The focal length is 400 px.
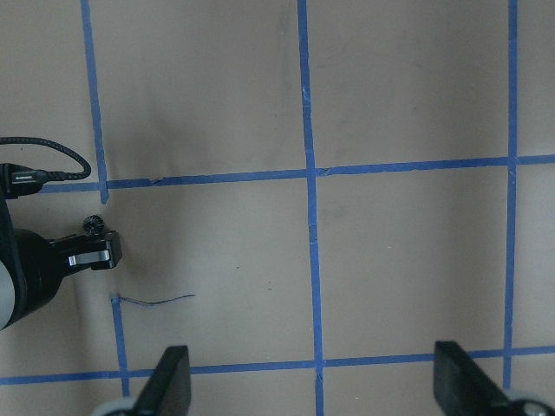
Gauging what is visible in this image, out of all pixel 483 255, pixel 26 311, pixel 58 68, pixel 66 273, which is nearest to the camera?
pixel 26 311

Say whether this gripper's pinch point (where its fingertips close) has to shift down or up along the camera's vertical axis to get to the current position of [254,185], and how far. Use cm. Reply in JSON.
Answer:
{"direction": "up", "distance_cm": 8.5}

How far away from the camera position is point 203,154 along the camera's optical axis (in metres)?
0.473

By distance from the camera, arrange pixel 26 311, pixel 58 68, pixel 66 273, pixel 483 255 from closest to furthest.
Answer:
pixel 26 311 → pixel 66 273 → pixel 58 68 → pixel 483 255

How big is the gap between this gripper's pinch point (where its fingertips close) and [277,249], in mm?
329

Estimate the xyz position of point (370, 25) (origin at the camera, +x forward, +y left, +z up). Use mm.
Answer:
(454, -103, 206)

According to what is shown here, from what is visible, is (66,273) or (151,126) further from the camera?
(151,126)

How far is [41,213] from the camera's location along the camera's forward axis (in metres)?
0.481

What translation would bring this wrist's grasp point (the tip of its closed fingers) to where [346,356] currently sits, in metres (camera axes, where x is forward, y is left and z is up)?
(0.347, -0.073, -0.129)

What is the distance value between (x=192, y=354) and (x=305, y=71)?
37.0 centimetres

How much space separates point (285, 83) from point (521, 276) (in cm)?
37.0

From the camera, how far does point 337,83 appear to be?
0.463 m

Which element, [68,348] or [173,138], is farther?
[68,348]

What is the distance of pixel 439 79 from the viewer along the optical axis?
462mm

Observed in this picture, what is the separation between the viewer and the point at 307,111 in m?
0.467

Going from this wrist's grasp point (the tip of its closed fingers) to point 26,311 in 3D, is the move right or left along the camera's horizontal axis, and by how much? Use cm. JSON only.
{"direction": "left", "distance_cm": 21.5}

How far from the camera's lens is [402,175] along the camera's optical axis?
47.7cm

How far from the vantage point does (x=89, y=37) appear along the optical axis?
17.87 inches

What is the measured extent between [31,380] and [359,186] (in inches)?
18.87

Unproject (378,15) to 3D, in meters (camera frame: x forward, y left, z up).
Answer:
(0.452, -0.111, 0.217)

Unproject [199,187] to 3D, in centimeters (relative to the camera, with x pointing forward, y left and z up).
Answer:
(47.8, 9.4, 2.4)

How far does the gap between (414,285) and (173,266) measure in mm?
296

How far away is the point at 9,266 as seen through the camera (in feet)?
0.999

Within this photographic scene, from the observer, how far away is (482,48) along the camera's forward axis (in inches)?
18.03

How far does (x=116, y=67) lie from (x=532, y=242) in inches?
20.98

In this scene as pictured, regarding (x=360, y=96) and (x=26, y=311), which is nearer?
(x=26, y=311)

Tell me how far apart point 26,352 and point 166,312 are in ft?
0.610
